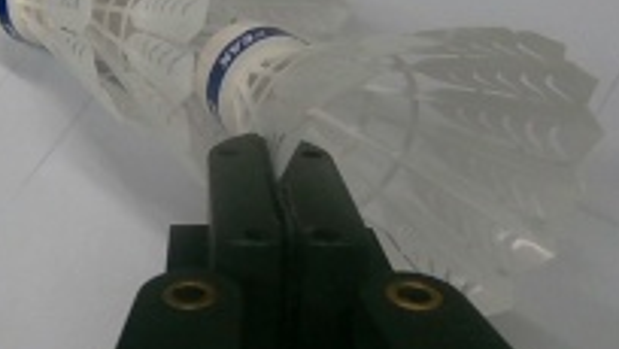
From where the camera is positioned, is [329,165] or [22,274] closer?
[329,165]

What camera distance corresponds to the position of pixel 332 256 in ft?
0.263

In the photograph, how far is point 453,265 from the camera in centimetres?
13.1

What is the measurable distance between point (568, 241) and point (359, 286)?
9.8cm

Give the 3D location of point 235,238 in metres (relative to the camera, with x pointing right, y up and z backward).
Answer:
(-0.009, -0.008, -0.080)

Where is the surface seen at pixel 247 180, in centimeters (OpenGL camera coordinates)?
(-0.9, -0.1, -9.5)

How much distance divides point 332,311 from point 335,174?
0.082 feet

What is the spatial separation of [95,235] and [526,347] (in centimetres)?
10.8

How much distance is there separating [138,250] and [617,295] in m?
0.113

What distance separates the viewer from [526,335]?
0.508 feet

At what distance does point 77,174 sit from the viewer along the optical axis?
7.06 inches

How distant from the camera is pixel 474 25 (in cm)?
18.7

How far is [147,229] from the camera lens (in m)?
0.171

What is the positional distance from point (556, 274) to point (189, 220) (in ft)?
0.290

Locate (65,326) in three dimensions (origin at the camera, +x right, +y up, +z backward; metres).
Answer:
(-0.063, -0.039, -0.163)

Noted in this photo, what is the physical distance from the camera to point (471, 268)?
0.131 m

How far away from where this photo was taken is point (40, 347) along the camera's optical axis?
0.528ft

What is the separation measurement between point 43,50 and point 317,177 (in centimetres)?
13.6

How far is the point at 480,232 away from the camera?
0.131m
